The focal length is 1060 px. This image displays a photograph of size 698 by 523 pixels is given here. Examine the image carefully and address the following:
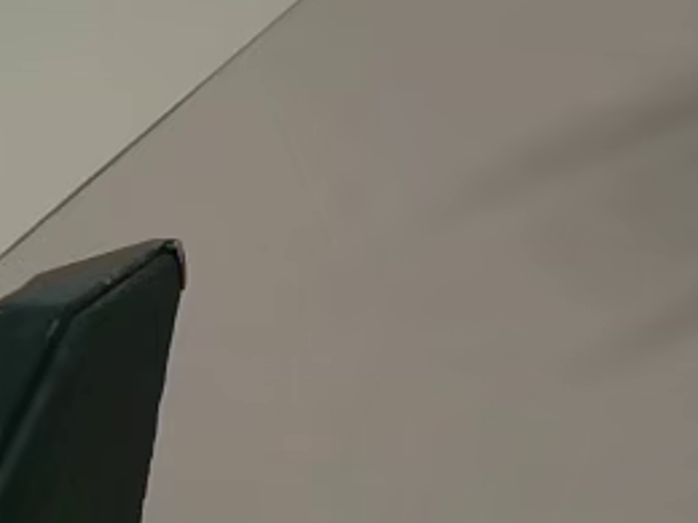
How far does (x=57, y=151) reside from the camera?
1.395ft

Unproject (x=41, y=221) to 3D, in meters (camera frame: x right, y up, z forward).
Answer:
(-0.111, 0.015, 0.393)

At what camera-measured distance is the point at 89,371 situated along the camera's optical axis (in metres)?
0.08

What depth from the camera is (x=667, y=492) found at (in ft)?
0.87

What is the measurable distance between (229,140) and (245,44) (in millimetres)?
77

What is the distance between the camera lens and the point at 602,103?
15.22 inches

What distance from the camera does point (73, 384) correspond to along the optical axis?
7.5 cm

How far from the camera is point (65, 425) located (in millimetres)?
73

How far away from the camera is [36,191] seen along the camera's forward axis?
1.340ft

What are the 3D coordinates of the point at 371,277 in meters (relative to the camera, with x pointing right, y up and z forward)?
(0.007, -0.005, 0.335)

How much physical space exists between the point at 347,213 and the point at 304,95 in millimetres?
83

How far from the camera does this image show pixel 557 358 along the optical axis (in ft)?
0.99

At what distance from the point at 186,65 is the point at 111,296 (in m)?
0.39

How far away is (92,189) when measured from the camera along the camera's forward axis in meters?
0.40

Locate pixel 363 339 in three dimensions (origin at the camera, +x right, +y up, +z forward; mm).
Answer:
(4, -23, 317)
